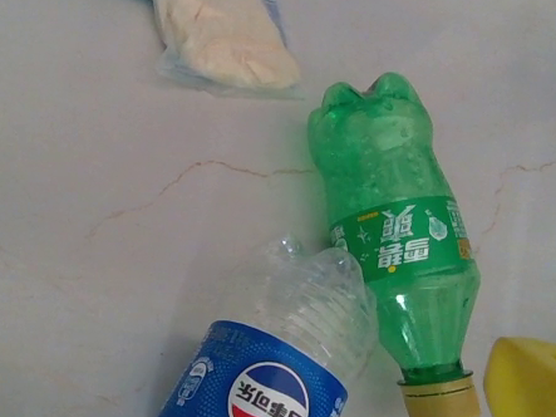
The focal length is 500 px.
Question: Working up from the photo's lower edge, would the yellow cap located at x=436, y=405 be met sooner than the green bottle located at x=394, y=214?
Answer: yes

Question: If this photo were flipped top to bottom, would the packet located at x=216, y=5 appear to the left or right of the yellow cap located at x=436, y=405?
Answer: left

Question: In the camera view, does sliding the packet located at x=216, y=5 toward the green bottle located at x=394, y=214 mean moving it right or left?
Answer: right

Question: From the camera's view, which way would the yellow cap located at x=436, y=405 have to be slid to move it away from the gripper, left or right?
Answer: right

